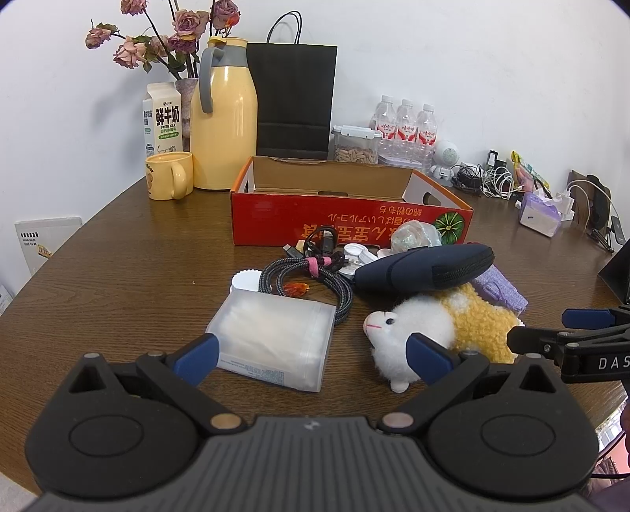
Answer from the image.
Now find how far pixel (370, 175) is from pixel (275, 282). (Unit: mm) Digits only.
367
Depth reading at pixel (242, 210)? (Unit: mm) Digits only.
340
I need to know if pixel (370, 175) is closer than 300 mm to the camera. Return a boolean.
false
